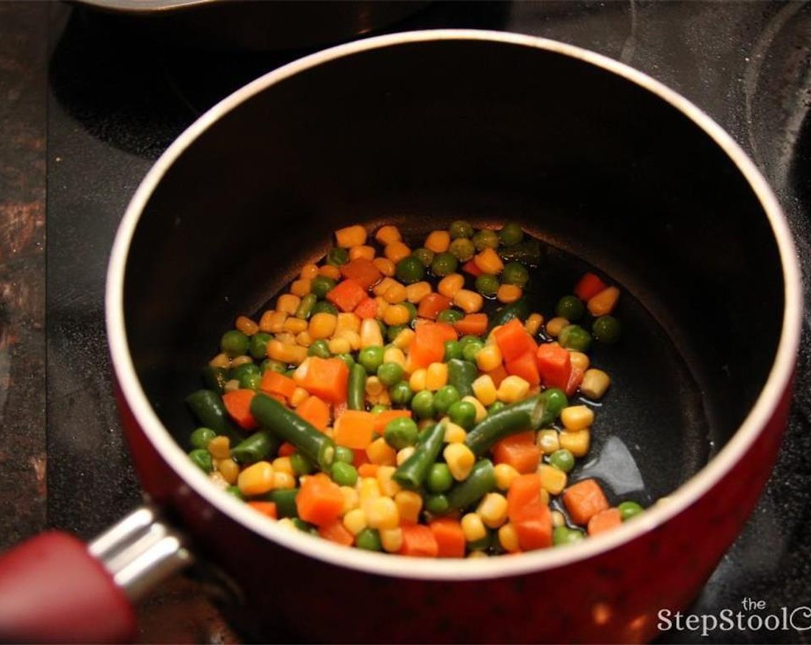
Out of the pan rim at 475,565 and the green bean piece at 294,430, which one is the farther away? The green bean piece.
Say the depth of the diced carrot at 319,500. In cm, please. About 37.5 centimeters.
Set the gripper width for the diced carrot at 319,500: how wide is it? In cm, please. About 1.2 centimeters.
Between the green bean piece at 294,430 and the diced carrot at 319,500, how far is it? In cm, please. About 2.6 centimeters.
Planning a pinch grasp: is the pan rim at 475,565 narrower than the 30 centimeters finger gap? Yep.
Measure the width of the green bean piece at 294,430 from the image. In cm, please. About 0.7 centimeters.
